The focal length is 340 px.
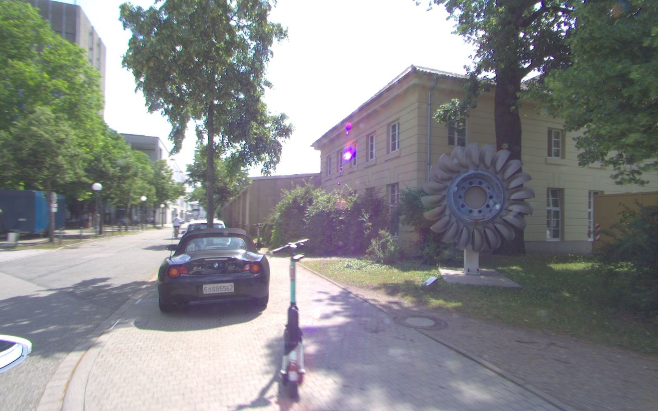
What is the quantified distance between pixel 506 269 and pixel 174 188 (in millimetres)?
53464

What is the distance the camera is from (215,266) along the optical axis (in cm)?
513

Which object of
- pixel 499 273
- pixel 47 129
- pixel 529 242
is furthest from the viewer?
pixel 47 129

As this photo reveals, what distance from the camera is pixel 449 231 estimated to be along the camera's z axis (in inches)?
331

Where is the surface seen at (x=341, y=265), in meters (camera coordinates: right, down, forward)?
(0.39, 1.65, 10.77)

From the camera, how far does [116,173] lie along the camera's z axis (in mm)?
26658

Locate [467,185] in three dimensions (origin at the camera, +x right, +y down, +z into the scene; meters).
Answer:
(3.27, -0.61, 7.97)

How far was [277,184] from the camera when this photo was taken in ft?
91.3

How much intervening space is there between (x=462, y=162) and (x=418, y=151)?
772cm

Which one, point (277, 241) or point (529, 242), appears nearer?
point (277, 241)

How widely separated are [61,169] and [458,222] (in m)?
21.4

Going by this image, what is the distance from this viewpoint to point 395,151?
17.7 meters

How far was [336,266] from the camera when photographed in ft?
34.4

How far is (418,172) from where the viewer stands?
15.4 metres

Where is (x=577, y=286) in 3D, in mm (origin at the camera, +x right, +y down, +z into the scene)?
(5430, 1563, 7357)

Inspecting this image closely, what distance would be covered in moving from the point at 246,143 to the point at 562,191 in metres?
17.5

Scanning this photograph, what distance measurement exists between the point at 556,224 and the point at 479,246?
1486 cm

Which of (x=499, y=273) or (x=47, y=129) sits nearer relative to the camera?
(x=499, y=273)

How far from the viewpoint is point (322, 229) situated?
48.2 ft

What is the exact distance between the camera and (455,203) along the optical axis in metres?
8.05

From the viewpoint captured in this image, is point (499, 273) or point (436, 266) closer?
point (499, 273)

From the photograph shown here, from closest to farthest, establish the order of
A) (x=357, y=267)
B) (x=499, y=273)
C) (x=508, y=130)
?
1. (x=499, y=273)
2. (x=357, y=267)
3. (x=508, y=130)

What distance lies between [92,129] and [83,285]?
2531 cm
